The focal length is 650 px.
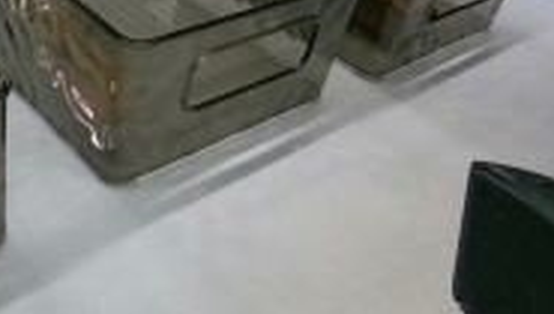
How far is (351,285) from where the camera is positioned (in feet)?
0.911

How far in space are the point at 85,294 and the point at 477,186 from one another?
7.03 inches

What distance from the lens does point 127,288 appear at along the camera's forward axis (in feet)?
0.804

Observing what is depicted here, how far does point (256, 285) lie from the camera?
0.264m

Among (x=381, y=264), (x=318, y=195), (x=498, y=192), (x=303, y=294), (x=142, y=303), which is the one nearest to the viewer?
(x=498, y=192)

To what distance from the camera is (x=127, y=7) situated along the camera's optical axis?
0.403 m

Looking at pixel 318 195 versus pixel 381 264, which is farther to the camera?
pixel 318 195

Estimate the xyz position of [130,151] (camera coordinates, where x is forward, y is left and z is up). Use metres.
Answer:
(0.274, 0.064, 0.003)

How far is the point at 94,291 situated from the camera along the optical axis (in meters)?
0.240

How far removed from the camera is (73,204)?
270 mm

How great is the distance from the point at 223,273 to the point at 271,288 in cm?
2.0

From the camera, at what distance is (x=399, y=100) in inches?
15.71

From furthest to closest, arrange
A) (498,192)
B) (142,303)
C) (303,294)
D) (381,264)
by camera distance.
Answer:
(381,264), (303,294), (142,303), (498,192)

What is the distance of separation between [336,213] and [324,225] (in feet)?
0.036

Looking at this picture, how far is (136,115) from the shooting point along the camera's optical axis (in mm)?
262

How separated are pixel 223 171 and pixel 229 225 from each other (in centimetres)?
3.4

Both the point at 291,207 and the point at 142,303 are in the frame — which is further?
the point at 291,207

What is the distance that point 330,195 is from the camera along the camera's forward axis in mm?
318

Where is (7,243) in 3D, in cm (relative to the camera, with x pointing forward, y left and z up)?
(24.5, 10.7, -3.5)

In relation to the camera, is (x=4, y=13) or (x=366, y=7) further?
(x=366, y=7)

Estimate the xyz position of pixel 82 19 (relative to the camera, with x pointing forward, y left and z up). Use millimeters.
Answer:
(249, 77, 55)

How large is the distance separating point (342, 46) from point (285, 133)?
91 mm

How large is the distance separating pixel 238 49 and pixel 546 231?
1.049 ft
